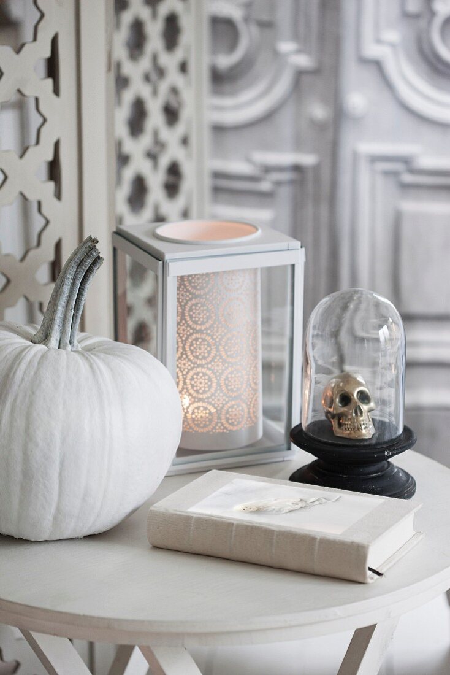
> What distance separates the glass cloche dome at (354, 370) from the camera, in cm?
approx. 131.5cm
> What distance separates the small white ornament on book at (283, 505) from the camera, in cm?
approx. 113.7cm
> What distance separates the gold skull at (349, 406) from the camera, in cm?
approx. 123.9cm
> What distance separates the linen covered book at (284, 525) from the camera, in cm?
approx. 109.4cm
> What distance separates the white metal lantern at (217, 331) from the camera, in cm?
approx. 131.6cm
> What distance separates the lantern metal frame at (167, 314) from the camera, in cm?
approx. 126.1cm
